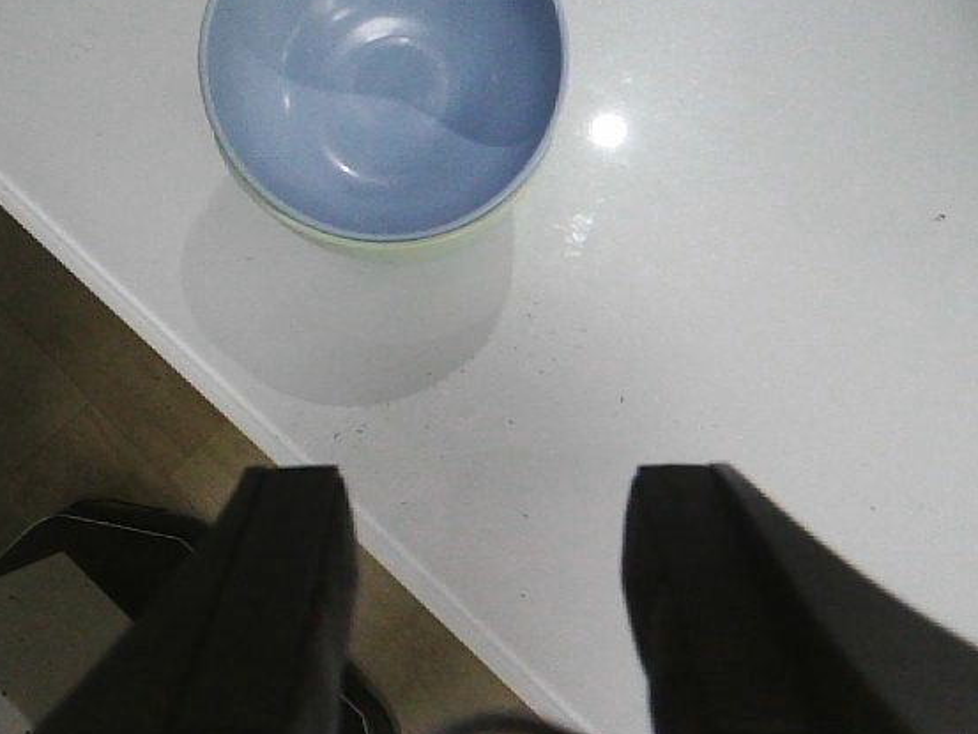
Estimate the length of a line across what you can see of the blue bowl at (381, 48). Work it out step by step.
True size ~ 13.2 cm
Edges: (200, 68), (563, 68)
Size in pixels = 563 - 200 = 363 px
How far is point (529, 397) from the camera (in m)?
0.35
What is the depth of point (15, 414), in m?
1.06
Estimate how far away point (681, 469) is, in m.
0.11
